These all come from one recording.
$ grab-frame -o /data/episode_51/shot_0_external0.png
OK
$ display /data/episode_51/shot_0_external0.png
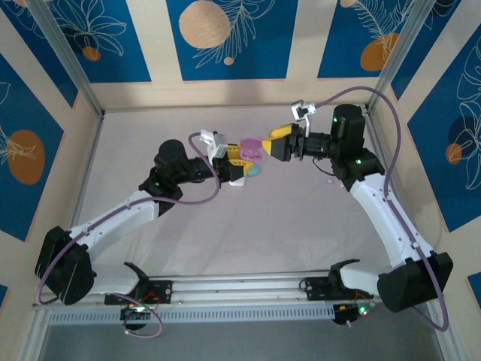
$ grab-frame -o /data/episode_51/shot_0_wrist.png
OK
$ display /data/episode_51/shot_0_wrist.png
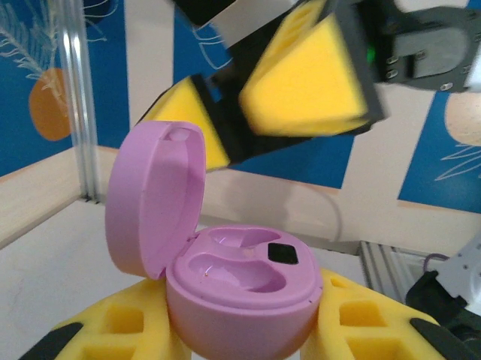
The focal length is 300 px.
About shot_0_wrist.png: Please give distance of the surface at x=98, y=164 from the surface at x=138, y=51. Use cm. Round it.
33 centimeters.
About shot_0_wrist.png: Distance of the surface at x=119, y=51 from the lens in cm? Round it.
67 centimeters.
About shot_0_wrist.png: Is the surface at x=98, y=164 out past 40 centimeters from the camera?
Yes.
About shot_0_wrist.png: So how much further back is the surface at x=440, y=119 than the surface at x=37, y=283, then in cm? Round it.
8 centimeters.
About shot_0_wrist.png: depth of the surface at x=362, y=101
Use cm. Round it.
10 centimeters.
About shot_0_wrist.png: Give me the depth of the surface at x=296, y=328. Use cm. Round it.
6 centimeters.
